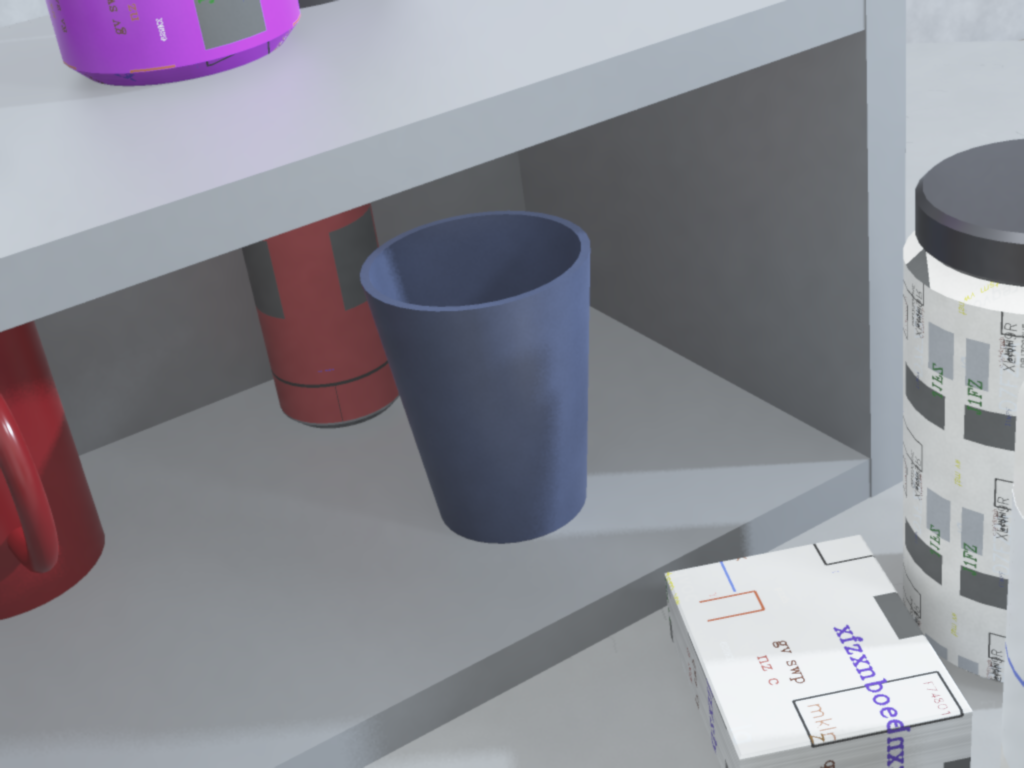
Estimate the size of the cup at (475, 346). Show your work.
True span ≈ 11.5 cm
Edge pixels: (475, 213), (475, 540)
Span in the image = 540 - 213 = 327 px
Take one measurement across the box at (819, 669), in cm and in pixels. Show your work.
True span ≈ 7.1 cm
Edge pixels: (693, 694), (931, 648)
Span in the image = sqrt((931 - 693)^2 + (694 - 648)^2) = 242 px
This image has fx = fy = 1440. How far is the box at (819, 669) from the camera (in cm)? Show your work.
Distance from the camera = focal length * true span / span in the image = 1440 * 7.1 / 242 = 42.2 cm
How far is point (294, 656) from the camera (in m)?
0.463
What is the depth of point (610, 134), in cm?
58.6
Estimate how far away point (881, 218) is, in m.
0.475
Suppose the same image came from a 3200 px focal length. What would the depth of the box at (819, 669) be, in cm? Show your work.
Distance from the camera = focal length * true span / span in the image = 3200 * 7.1 / 242 = 93.9 cm
